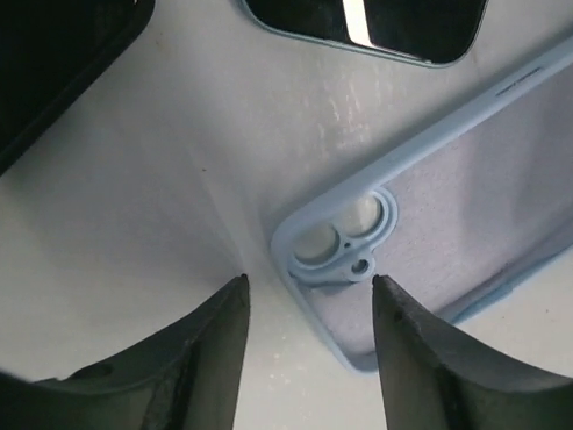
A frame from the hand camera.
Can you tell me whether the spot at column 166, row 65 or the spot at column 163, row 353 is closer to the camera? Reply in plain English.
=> It looks like the spot at column 163, row 353 is nearer.
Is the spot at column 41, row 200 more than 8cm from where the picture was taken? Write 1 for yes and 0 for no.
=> 1
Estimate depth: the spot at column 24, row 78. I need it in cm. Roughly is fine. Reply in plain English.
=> Its depth is about 11cm.
